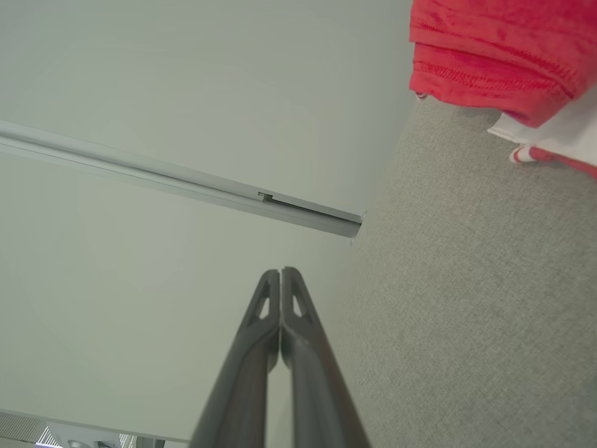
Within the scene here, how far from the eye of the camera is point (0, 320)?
82.9 cm

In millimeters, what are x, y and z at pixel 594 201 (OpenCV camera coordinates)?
(140, -11, 153)

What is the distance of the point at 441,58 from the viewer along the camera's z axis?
198mm

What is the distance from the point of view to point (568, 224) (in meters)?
0.162

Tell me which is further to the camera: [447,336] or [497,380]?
[447,336]

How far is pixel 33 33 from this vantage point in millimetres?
572

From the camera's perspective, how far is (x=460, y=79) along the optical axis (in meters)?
0.179

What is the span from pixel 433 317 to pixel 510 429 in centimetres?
8.4

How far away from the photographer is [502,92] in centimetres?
15.7

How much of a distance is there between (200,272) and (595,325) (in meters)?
0.798

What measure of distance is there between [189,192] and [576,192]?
0.702 m

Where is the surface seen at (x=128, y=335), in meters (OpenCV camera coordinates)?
(-0.530, 0.342, 0.885)

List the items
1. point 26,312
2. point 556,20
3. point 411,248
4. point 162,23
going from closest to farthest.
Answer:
point 556,20 → point 411,248 → point 162,23 → point 26,312

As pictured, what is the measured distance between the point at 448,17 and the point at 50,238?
93.2 cm

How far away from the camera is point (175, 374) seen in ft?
3.164

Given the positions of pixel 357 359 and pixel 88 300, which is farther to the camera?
pixel 88 300

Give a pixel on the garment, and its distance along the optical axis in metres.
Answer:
[499, 50], 0.159 metres

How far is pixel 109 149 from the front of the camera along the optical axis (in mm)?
667
